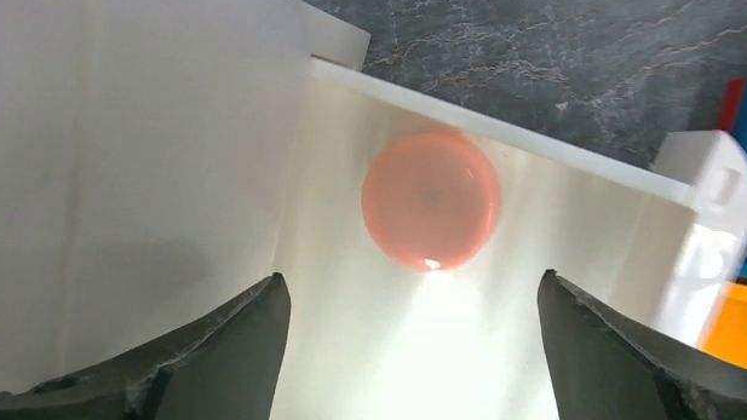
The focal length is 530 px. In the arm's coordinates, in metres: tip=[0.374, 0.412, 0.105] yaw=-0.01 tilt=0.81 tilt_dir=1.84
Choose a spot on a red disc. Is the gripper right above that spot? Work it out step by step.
Red disc: at (430, 196)
Spot straight below the gripper: (460, 251)
Offset right in the image ≈ -0.011 m
Offset up in the image ≈ 0.022 m
Image right, in the arm's axes = (cos(yaw), sin(yaw)) = (cos(-0.01), sin(-0.01)) = (1.000, -0.010)
Image up, in the arm's axes = (-sin(yaw), cos(yaw)) = (0.010, 1.000)
Move = offset right × image right + offset up × image up = -0.011 × (1.000, -0.010) + 0.022 × (0.010, 1.000) = (-0.011, 0.022) m
Target = tip + move = (0.374, 0.412) + (-0.011, 0.022) = (0.363, 0.434) m
Length of the move = √((-0.011)² + 0.022²) = 0.025 m
Lined up (within 0.02 m)? 0.025 ≥ 0.02, so no
